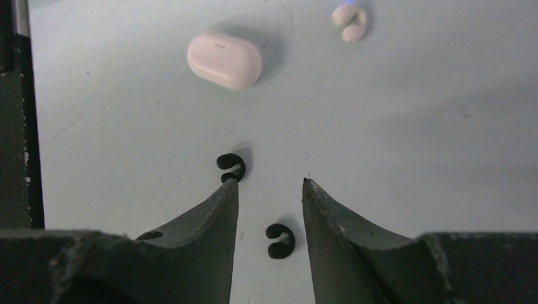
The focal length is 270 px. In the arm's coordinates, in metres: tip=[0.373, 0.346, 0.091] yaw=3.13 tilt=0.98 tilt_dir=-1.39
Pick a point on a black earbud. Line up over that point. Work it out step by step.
Black earbud: pixel (281, 249)
Going straight down, the gripper lands at: (294, 180)
Offset right in the picture ≈ -0.009 m
Offset up in the picture ≈ -0.054 m
Picture right, in the arm's axes = (cos(yaw), sin(yaw)) = (cos(3.13), sin(3.13)) = (-1.000, 0.012)
Picture up, in the arm's axes = (-sin(yaw), cos(yaw)) = (-0.012, -1.000)
Move = offset right * picture right + offset up * picture up = -0.009 * (-1.000, 0.012) + (-0.054) * (-0.012, -1.000) = (0.010, 0.054) m
Goal = tip + move = (0.373, 0.346) + (0.010, 0.054) = (0.383, 0.400) m
Length of the move = sqrt(0.010^2 + 0.054^2) = 0.055 m
Lined up to begin with (within 0.02 m)? 0.055 >= 0.02, so no
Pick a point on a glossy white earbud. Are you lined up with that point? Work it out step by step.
Glossy white earbud: pixel (341, 18)
Going straight down, the gripper lands at: (294, 180)
Offset right in the picture ≈ 0.038 m
Offset up in the picture ≈ 0.120 m
Picture right, in the arm's axes = (cos(yaw), sin(yaw)) = (cos(3.13), sin(3.13)) = (-1.000, 0.012)
Picture up, in the arm's axes = (-sin(yaw), cos(yaw)) = (-0.012, -1.000)
Move = offset right * picture right + offset up * picture up = 0.038 * (-1.000, 0.012) + 0.120 * (-0.012, -1.000) = (-0.039, -0.120) m
Goal = tip + move = (0.373, 0.346) + (-0.039, -0.120) = (0.334, 0.226) m
Length of the move = sqrt((-0.039)^2 + (-0.120)^2) = 0.126 m
Lined up (within 0.02 m)? 0.126 >= 0.02, so no
